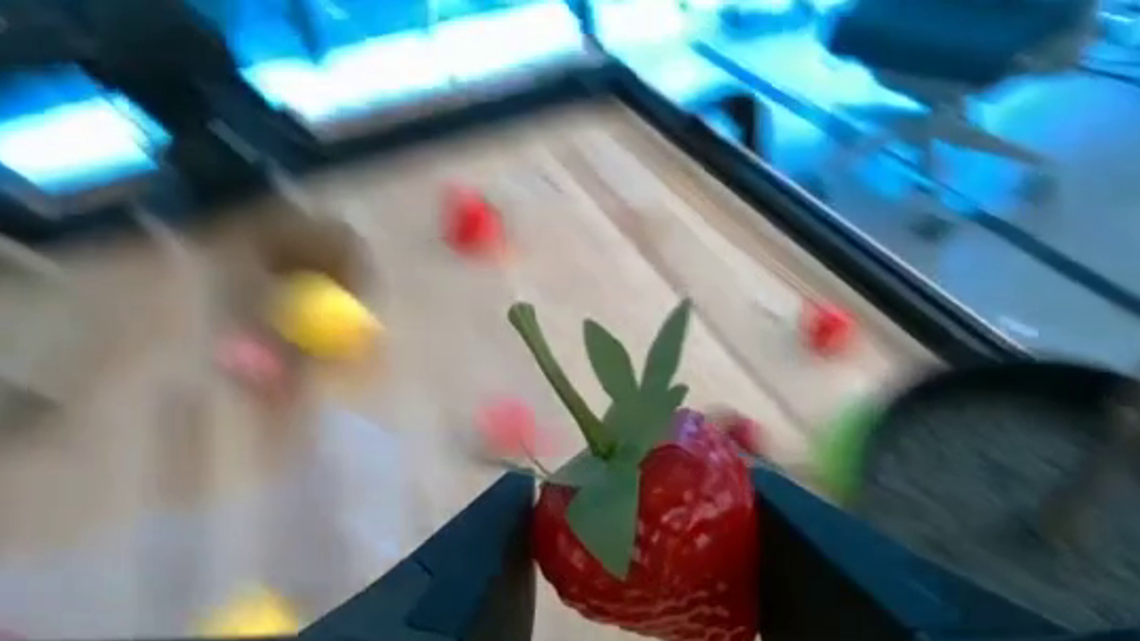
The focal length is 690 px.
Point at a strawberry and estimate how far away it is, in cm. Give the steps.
Location: (646, 506)
Endpoints: (539, 491), (745, 469)
Size in pixels = √((745 - 539)² + (491 - 469)²) = 207 px
Actual size ≈ 2.8 cm
Depth = focal length · actual size / size in pixels = 690 · 2.8 / 207 = 9.3 cm
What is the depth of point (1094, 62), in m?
2.90
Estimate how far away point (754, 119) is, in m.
0.58
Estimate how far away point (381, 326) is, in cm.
44.1
